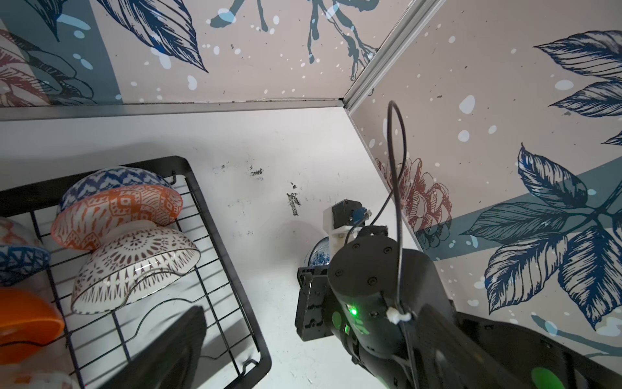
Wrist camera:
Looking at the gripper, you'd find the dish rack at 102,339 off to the left in this shot.
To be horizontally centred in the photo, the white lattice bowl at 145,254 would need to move right.
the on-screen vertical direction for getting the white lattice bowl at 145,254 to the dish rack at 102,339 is down
